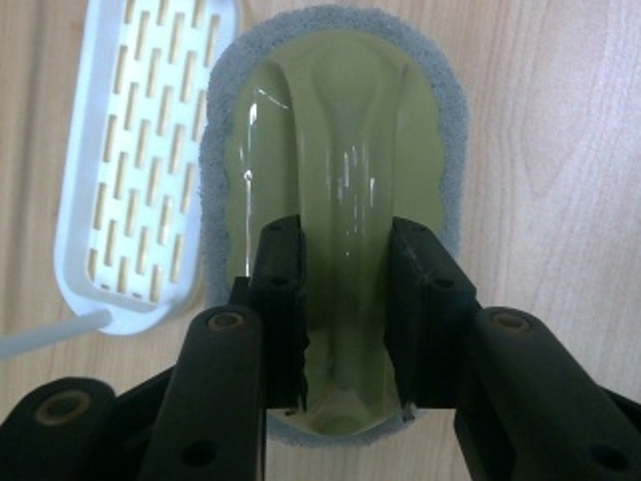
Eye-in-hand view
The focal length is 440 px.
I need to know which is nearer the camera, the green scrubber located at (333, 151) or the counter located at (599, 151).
the green scrubber
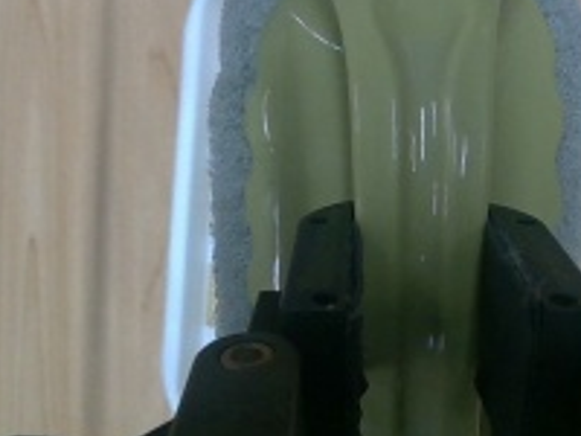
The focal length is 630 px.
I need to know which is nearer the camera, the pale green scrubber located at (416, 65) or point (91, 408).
the pale green scrubber located at (416, 65)
